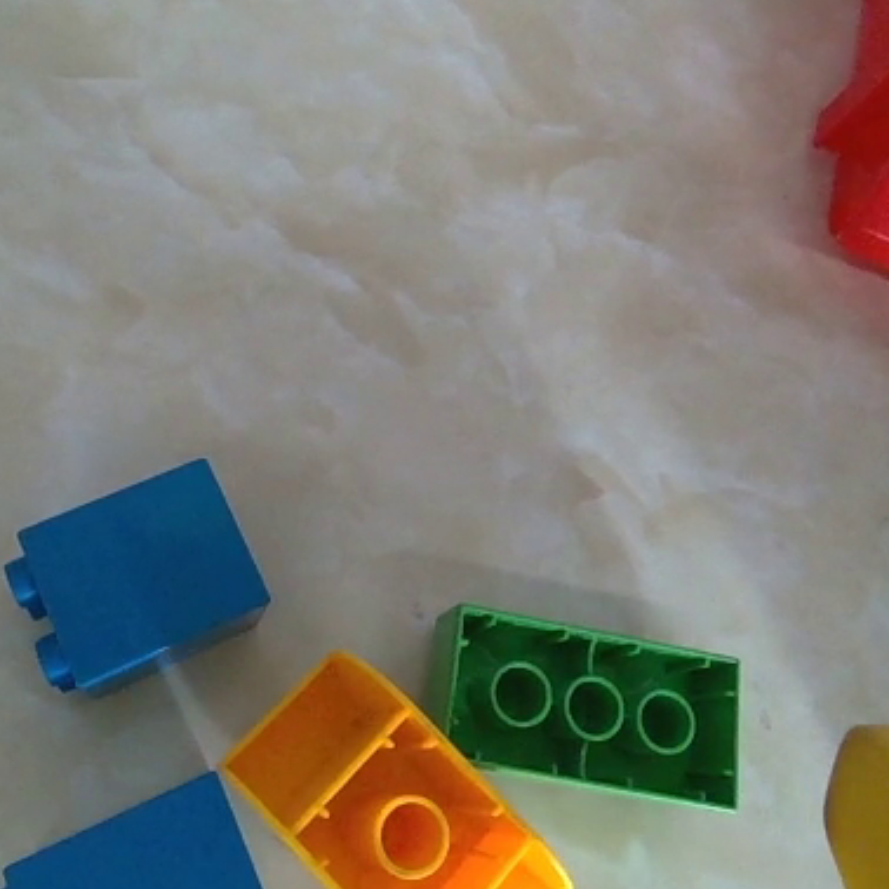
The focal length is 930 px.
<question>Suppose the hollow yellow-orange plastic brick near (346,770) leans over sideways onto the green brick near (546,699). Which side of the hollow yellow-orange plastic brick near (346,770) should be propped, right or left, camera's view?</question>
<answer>right</answer>
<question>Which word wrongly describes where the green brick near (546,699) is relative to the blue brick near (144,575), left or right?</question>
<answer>left</answer>
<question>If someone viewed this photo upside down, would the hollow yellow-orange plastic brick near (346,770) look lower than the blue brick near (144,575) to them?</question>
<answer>no</answer>
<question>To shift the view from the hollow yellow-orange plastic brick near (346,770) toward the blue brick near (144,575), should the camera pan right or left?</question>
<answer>left</answer>
